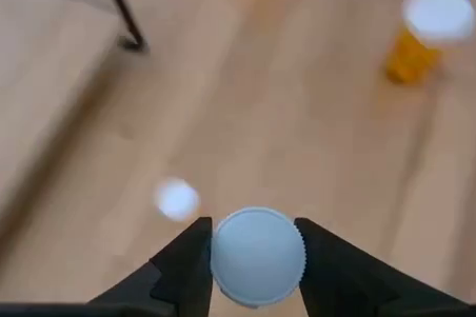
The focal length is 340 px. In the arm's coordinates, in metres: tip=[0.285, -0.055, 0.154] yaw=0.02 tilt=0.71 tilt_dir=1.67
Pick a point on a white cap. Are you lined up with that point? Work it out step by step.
White cap: at (258, 258)
Where the gripper would land, going straight down: (252, 238)
Gap right in the picture ≈ 0.001 m
Gap up in the picture ≈ -0.009 m
Picture right, in the arm's axes = (cos(yaw), sin(yaw)) = (cos(0.02), sin(0.02)) = (1.000, 0.020)
Picture up, in the arm's axes = (-sin(yaw), cos(yaw)) = (-0.020, 1.000)
Move = gap right × picture right + gap up × picture up = 0.001 × (1.000, 0.020) + (-0.009) × (-0.020, 1.000) = (0.001, -0.009) m
Goal = tip + move = (0.285, -0.055) + (0.001, -0.009) = (0.286, -0.064) m
Length of the move = √(0.001² + (-0.009)²) = 0.009 m
Lined up (within 0.02 m)? 0.009 < 0.02, so yes
